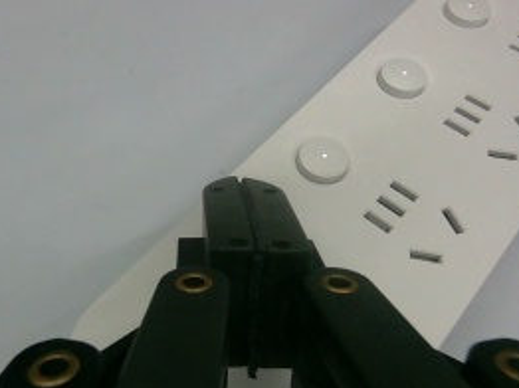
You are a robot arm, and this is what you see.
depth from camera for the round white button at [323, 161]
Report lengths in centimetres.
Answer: 12 centimetres
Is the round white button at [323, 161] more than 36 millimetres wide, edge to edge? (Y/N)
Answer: N
